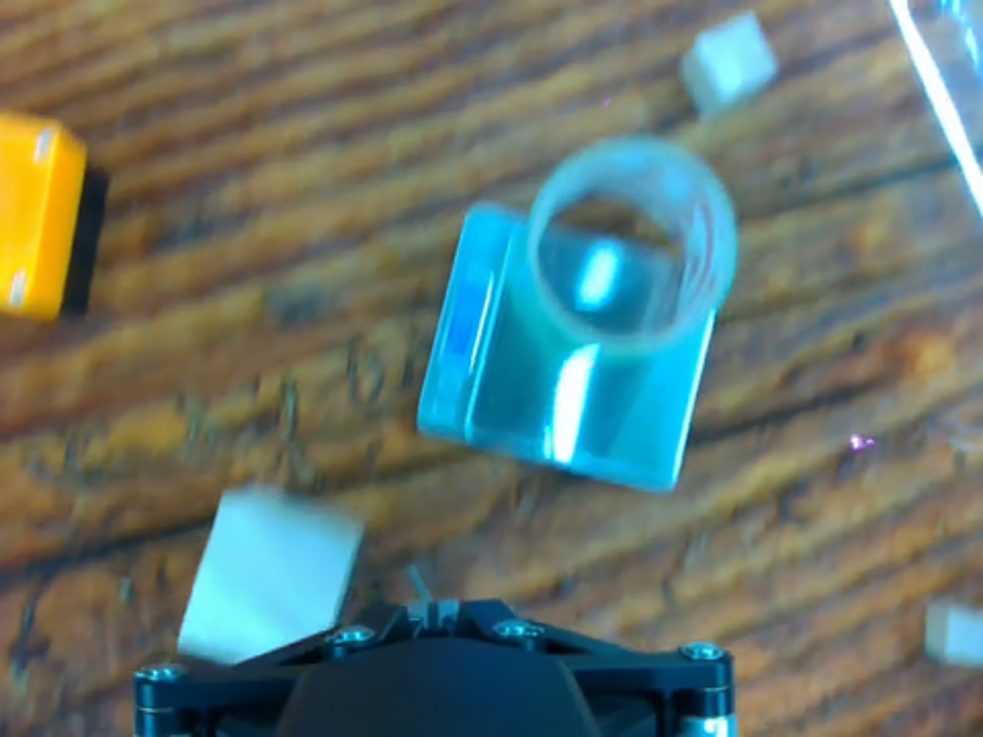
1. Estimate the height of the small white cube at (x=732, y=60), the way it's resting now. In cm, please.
3.2
